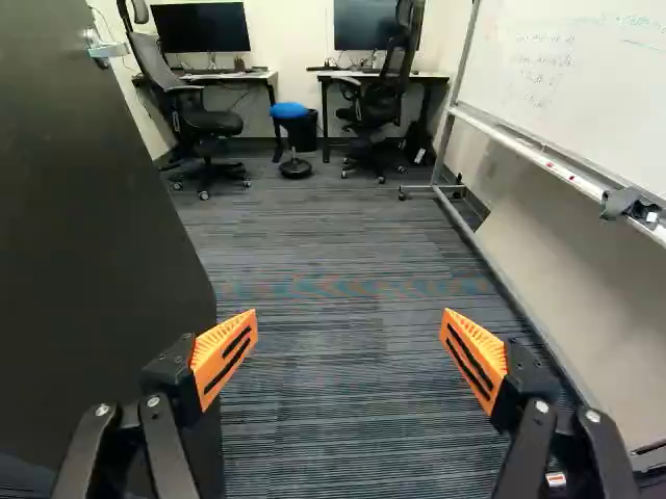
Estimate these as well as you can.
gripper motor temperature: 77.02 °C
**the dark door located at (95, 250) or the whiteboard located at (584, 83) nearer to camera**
the dark door

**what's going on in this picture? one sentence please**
a gripper with two orange fingers is facing into an office room with desks, monitors, chairs and a whiteboard.

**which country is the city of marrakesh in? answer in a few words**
morocco

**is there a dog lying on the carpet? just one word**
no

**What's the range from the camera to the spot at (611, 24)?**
about 66 centimeters

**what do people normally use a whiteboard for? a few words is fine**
writing and drawing with markers

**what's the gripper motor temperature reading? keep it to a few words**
77.02 °c

